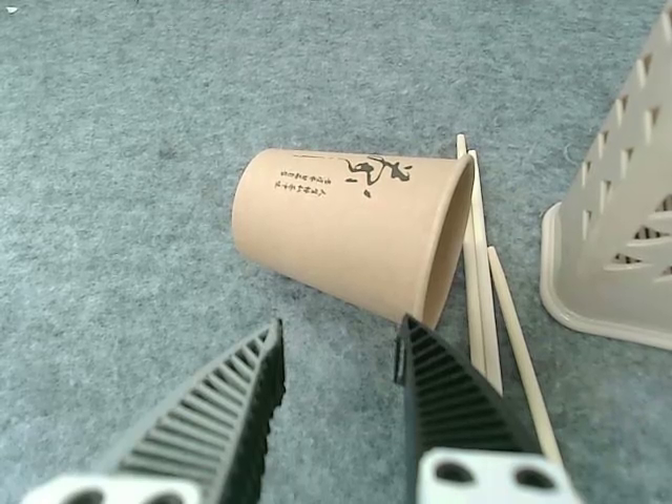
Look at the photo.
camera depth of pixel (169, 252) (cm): 24.0
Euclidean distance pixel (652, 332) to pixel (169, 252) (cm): 22.0
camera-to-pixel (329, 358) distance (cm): 20.3
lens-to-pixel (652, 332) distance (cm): 19.5
